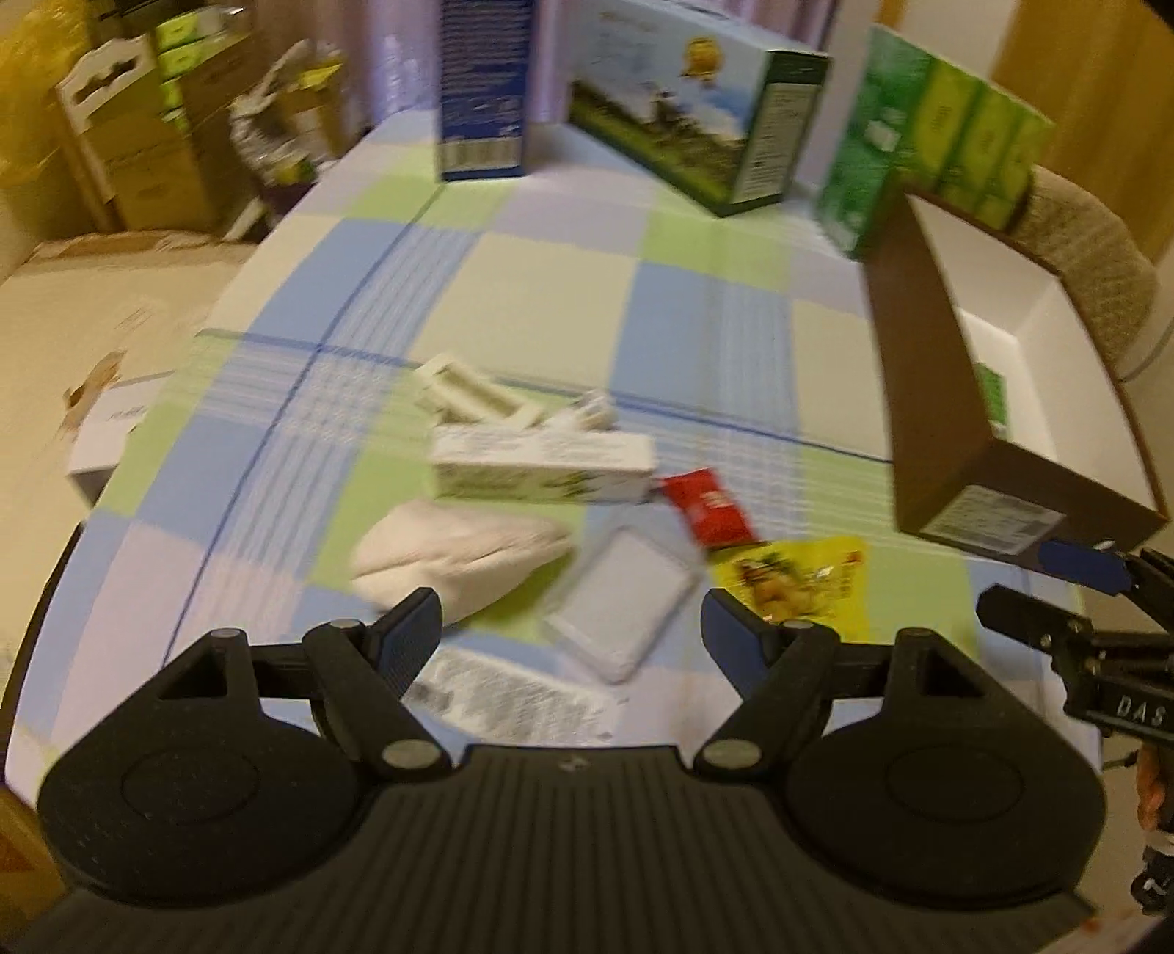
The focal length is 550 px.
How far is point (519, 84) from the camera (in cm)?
43.5
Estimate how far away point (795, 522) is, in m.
0.341
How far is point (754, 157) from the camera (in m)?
0.475
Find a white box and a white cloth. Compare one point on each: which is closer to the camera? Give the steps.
White box: at (475, 459), depth ≈ 29.8 cm
White cloth: at (470, 555), depth ≈ 23.7 cm
Comparison: 23.7 < 29.8
Answer: white cloth
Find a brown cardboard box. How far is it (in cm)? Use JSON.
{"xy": [931, 343], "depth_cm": 34.1}
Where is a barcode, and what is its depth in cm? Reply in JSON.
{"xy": [462, 153], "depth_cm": 49.2}
